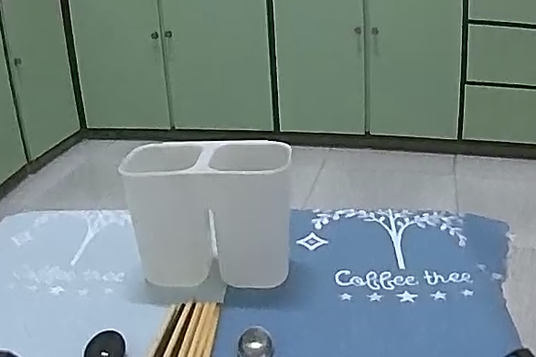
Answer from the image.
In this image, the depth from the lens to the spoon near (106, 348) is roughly 440 millimetres.
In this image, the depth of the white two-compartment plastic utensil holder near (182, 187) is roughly 482 millimetres.
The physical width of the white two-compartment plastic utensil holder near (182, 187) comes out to 142 millimetres.
